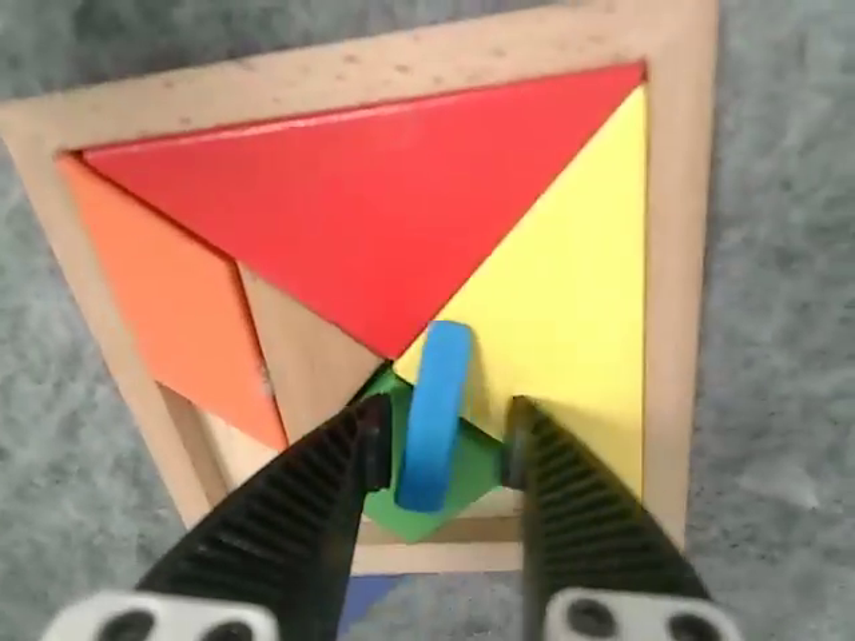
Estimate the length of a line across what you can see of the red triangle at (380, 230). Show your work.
Actual size: about 4.7 cm
Opposite edges: (362, 108), (400, 354)
Apparent size = sqrt((400 - 362)^2 + (354 - 108)^2) = 249 px
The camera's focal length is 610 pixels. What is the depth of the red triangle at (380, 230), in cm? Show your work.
Distance = focal length * actual size / apparent size = 610 * 4.7 / 249 = 11.5 cm
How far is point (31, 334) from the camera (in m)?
0.138
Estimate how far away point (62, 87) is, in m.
0.111
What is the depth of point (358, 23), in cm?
10.2
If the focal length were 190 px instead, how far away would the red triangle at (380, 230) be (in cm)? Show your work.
Distance = focal length * actual size / apparent size = 190 * 4.7 / 249 = 3.6 cm
